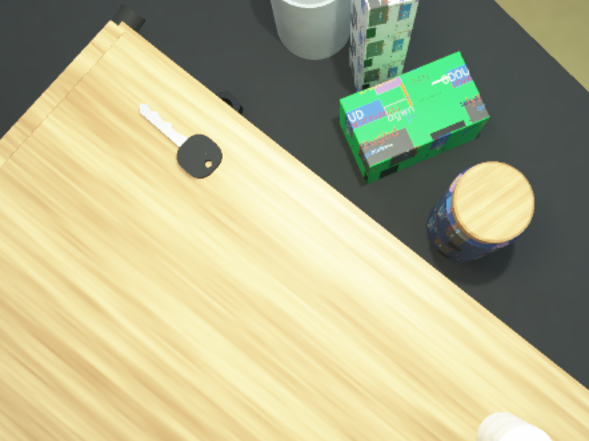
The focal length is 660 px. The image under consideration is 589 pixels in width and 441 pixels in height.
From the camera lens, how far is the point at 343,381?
0.335 metres

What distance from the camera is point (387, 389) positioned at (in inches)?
13.08

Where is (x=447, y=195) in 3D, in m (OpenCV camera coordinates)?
(0.124, -0.021, 0.526)

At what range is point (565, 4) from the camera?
51.10 inches

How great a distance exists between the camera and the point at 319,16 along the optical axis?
0.589m

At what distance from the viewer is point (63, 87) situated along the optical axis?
368 mm

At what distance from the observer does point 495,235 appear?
497mm

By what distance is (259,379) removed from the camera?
1.109 ft

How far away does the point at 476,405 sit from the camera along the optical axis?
0.328m

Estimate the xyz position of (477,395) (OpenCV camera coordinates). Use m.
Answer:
(0.093, 0.089, 0.328)

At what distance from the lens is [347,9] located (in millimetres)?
614

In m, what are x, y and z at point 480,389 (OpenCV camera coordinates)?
(0.095, 0.086, 0.329)
